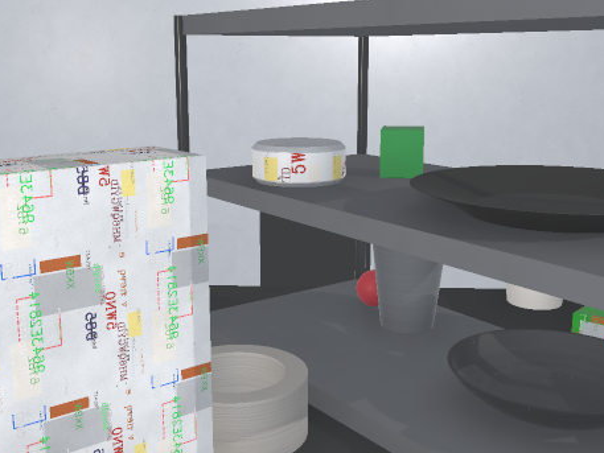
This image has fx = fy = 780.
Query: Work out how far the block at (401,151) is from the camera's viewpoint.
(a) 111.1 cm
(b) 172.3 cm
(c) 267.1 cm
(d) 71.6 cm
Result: d
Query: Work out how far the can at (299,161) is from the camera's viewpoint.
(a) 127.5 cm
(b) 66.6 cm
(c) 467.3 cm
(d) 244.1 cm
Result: b
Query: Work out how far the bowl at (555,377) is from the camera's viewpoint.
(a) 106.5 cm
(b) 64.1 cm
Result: b
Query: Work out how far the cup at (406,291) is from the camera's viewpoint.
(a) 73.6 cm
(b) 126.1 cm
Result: a
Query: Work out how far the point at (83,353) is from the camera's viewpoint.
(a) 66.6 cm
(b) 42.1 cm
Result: b
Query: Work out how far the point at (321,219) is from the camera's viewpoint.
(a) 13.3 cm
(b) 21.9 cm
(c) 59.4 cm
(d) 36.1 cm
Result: c
